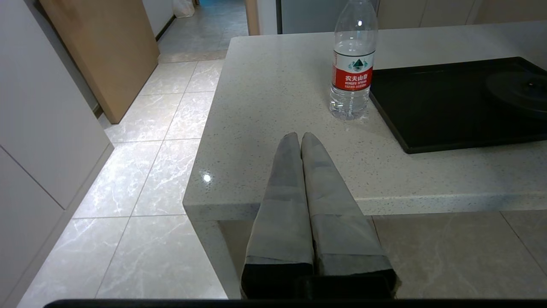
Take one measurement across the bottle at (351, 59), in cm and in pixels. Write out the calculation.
True size ~ 6.0 cm
Edges: (334, 58), (373, 61)
Size in the image = sqrt((373 - 334)**2 + (61 - 58)**2) = 39 px
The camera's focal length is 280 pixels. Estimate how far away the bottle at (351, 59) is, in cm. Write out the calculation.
Distance = focal length * true size / size in the image = 280 * 6.0 / 39 = 43.1 cm
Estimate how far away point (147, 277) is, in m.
1.231
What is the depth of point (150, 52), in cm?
290.2
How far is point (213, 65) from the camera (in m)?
2.961
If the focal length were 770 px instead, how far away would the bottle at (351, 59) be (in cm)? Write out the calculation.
Distance = focal length * true size / size in the image = 770 * 6.0 / 39 = 118.5 cm
